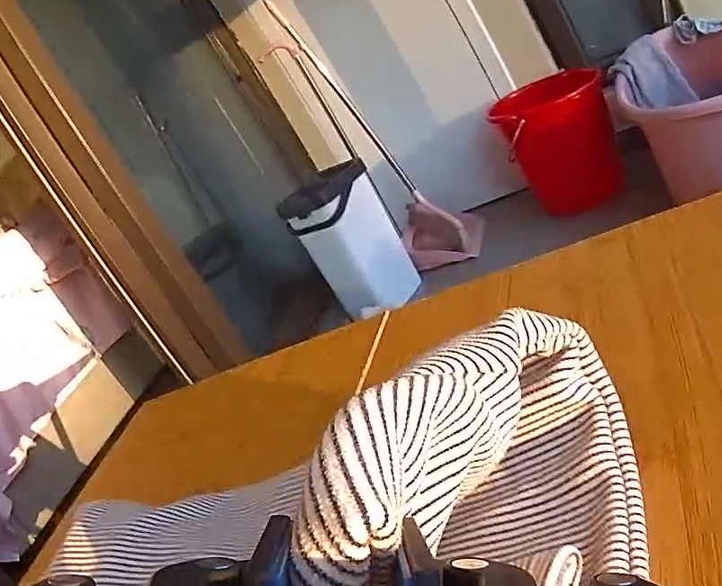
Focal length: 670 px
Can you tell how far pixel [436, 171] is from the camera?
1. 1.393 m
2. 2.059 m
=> 2
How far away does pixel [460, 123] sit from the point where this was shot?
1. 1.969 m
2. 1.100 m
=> 1
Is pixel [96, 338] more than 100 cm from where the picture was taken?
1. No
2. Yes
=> 2
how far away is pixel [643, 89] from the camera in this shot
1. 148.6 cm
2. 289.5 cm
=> 1
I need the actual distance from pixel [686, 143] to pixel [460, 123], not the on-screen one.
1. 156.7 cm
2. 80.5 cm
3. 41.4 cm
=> 2
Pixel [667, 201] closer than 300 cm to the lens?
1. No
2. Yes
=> 2
